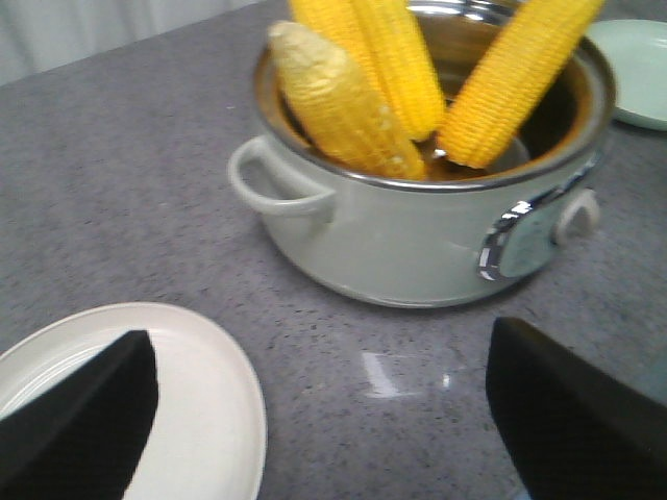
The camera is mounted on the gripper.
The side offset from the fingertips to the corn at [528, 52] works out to 5 inches to the right.
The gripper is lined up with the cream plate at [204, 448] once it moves 3 inches to the left and 6 inches down.
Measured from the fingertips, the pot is 7 inches away.
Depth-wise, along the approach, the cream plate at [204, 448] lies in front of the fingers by 5 inches.
